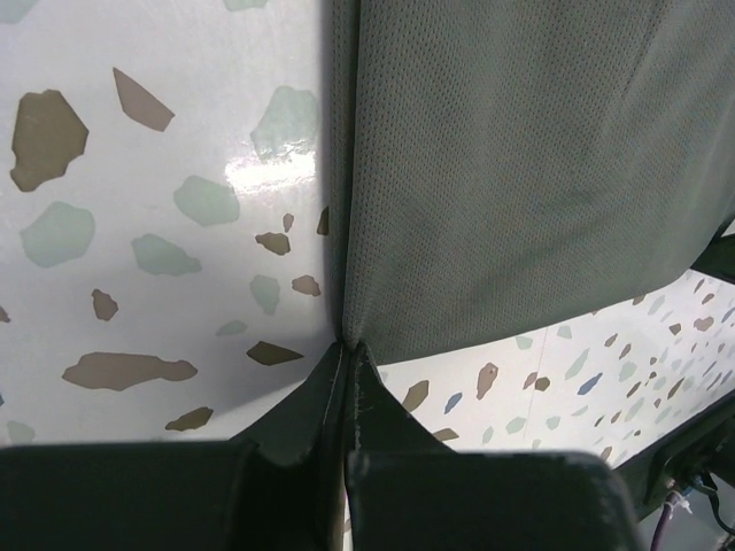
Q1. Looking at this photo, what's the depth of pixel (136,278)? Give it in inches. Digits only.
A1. 4.3

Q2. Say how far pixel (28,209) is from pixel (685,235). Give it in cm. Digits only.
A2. 25.2

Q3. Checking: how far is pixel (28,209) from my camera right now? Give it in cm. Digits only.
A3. 9.2

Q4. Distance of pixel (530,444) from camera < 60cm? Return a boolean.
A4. True

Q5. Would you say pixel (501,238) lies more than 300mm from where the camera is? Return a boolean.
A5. False

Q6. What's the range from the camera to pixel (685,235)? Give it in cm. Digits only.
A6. 21.3

